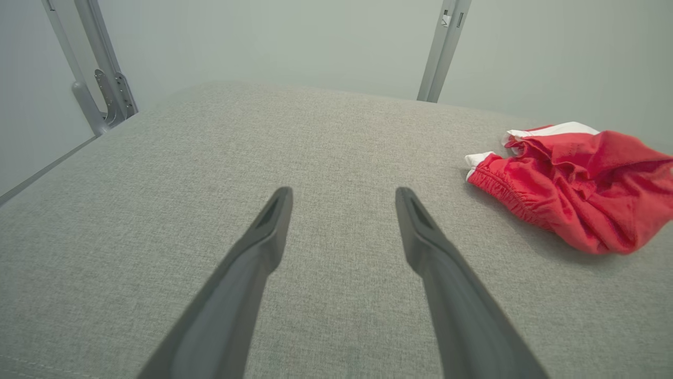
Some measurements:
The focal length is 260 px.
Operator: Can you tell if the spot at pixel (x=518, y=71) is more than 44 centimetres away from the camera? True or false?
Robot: true
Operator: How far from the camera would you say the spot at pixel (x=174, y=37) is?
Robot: 75.5 centimetres
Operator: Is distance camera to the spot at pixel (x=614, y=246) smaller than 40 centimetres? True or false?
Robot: true
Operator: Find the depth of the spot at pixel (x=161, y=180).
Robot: 25.0 centimetres
